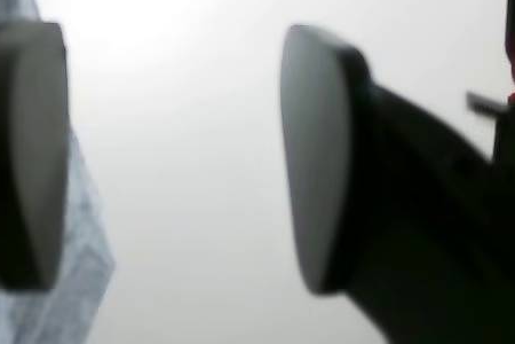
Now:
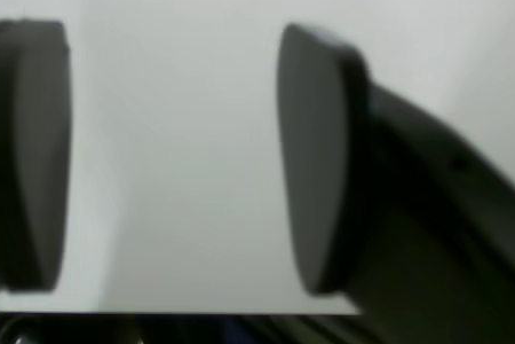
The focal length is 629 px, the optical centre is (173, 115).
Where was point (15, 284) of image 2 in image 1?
on the gripper
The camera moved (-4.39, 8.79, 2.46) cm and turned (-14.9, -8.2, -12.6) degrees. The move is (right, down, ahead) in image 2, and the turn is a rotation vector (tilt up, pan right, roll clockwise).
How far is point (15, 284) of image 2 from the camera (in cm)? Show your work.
Match in image 1: it moves with the camera, so can't triangulate
Depth: about 9.3 cm
